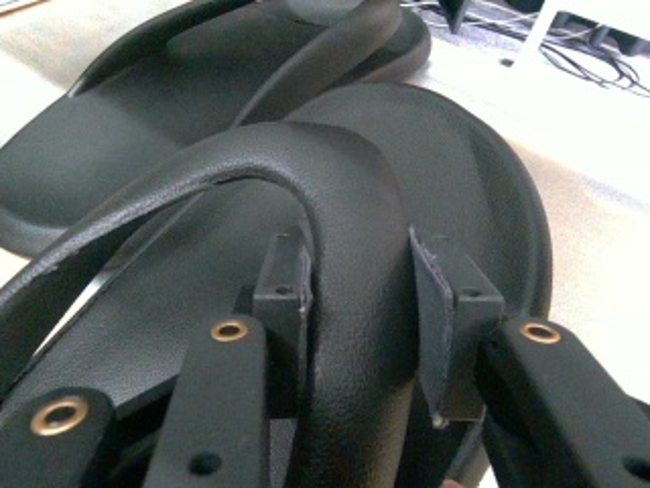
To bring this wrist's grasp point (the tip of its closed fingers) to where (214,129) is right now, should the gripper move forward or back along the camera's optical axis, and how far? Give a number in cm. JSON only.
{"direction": "forward", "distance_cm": 8.4}

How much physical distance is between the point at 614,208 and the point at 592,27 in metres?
1.812

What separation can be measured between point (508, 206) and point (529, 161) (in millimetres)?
100

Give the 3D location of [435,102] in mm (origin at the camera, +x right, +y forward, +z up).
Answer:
(51, 205, 65)

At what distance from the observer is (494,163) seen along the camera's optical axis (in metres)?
0.187

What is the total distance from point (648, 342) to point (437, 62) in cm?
21.9

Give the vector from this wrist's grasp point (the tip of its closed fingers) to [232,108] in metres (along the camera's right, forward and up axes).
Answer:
(-0.050, 0.095, 0.070)

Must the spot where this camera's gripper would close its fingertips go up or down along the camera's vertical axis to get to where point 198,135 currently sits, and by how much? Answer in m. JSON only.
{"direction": "up", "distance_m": 0.054}

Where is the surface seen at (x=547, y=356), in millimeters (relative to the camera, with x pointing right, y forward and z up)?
(32, 65, -16)

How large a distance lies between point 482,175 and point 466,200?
15mm

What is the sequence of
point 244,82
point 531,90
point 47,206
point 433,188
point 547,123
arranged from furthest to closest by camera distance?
1. point 531,90
2. point 547,123
3. point 244,82
4. point 433,188
5. point 47,206

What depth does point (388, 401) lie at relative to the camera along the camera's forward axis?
81 millimetres

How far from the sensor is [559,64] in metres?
1.591

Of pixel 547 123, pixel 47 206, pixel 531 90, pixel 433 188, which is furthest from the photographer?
pixel 531 90

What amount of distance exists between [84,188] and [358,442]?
14.0 cm

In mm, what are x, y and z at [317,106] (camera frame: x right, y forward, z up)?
(-3, 203, 63)

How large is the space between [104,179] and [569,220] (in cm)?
22.1

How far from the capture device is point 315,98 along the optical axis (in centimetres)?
20.9

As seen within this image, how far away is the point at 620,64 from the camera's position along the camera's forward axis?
169.0cm

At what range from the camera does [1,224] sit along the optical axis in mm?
150

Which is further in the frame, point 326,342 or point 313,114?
point 313,114

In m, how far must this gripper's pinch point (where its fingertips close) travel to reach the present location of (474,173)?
0.098

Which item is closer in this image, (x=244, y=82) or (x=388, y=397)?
(x=388, y=397)

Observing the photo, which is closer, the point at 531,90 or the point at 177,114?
the point at 177,114

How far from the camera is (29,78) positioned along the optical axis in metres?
0.248

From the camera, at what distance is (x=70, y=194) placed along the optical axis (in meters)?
0.160

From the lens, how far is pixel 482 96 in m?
0.294
